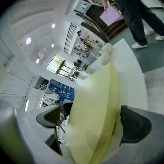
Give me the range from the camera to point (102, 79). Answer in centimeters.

About 12.7 centimeters.

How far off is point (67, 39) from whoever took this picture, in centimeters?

Looks like 525.8 centimeters.

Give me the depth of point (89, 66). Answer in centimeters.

Its depth is about 31.3 centimeters.

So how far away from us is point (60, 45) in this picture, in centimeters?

It's 641.1 centimeters away.

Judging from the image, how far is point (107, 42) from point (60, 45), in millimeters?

My estimate is 7836 millimeters.

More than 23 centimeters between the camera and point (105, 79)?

no

